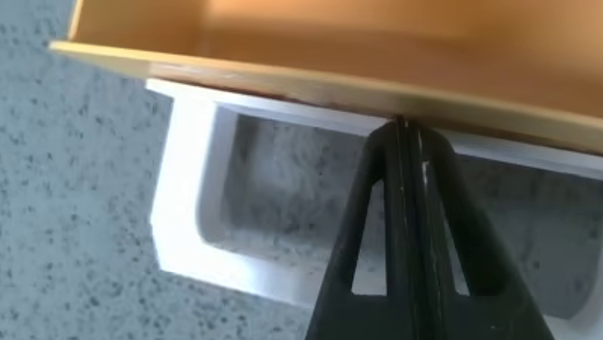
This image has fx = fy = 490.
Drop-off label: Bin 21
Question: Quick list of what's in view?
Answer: Orange-brown container, white-framed piece, speckled grey surface, black gripper

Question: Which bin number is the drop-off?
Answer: Bin 21

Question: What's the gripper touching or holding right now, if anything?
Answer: Its fingertips are at the rim of the orange-brown container, apparently touching it.

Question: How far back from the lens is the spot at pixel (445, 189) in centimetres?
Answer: 10.0 cm

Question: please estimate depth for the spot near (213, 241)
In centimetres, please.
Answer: 15.9 cm

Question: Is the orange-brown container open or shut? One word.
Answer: Open

